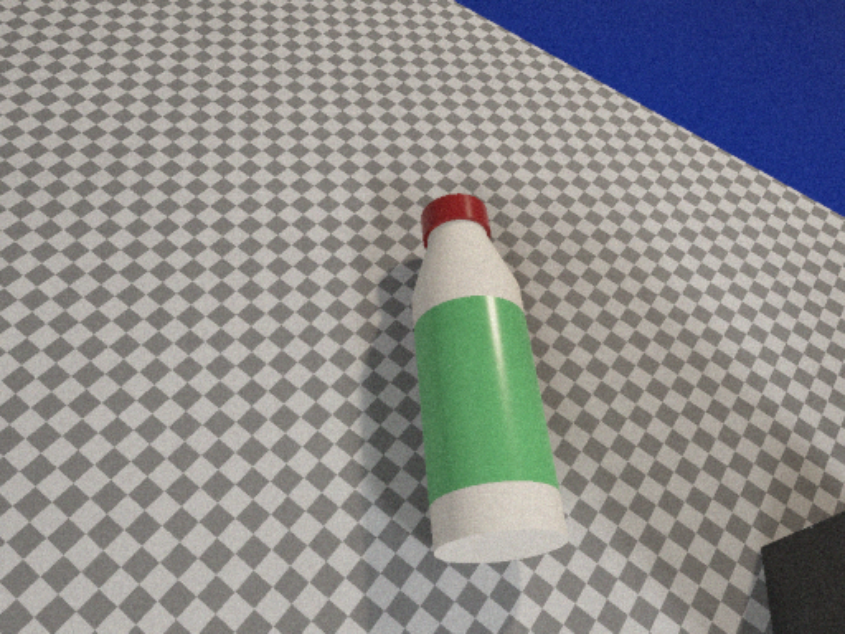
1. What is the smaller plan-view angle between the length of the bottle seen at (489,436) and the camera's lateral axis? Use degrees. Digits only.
85
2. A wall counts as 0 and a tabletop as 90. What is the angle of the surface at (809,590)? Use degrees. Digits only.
0
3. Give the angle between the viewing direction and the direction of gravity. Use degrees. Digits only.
34
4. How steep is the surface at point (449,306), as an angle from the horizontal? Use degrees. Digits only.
32
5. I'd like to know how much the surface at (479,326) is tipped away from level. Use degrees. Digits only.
7
